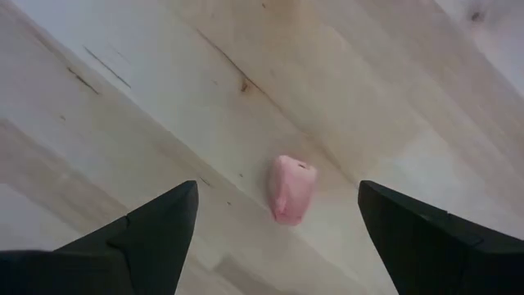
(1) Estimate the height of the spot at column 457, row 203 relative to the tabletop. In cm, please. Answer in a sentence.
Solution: Its height is 0.0 cm.
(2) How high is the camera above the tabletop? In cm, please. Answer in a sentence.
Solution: It's 13.2 cm up.
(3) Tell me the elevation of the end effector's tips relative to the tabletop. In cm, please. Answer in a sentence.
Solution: The tips are 2.7 cm up.
